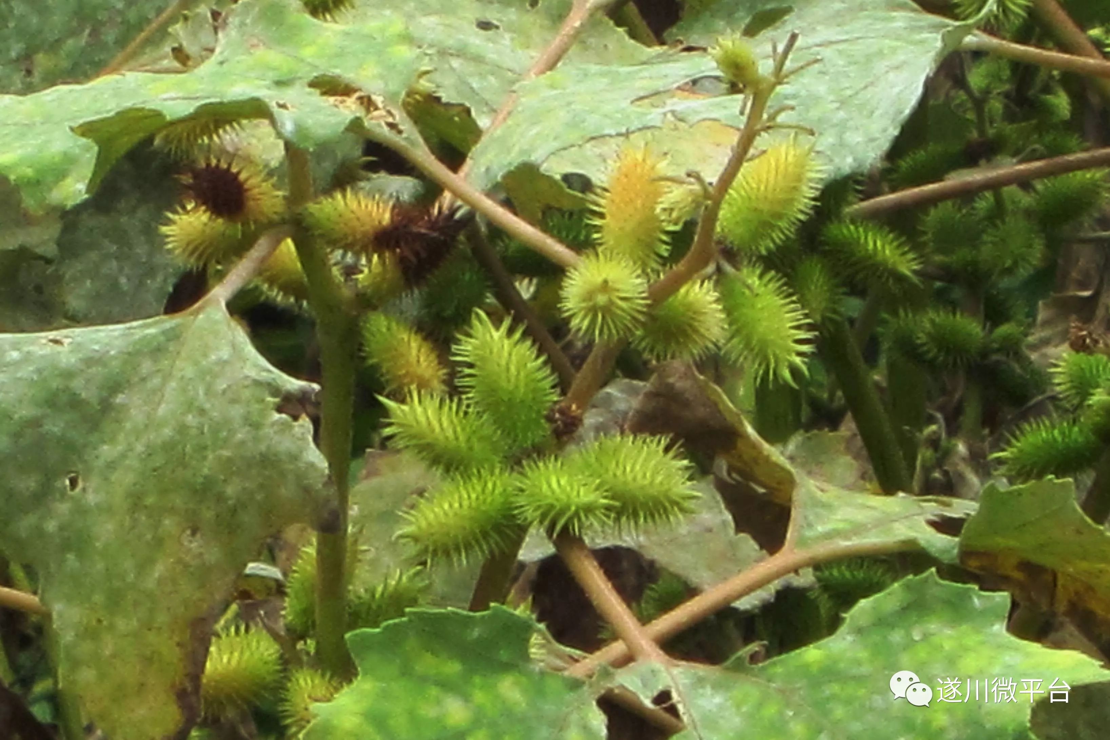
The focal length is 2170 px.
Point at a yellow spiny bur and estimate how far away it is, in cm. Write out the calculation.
Pixel: (631, 209)
Endpoints: (629, 261), (634, 149)
Size in pixels = √((634 - 629)² + (261 - 149)²) = 112 px
Actual size ≈ 1.9 cm
Distance from the camera = focal length · actual size / size in pixels = 2170 · 1.9 / 112 = 36.8 cm
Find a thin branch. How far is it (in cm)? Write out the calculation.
Pixel: (330, 420)
Endpoints: (299, 149), (343, 673)
Size in pixels = √((343 - 299)² + (673 - 149)²) = 526 px
Actual size ≈ 9.5 cm
Distance from the camera = focal length · actual size / size in pixels = 2170 · 9.5 / 526 = 39.2 cm
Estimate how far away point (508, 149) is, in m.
0.373
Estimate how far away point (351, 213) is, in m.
0.384
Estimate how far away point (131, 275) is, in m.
0.440
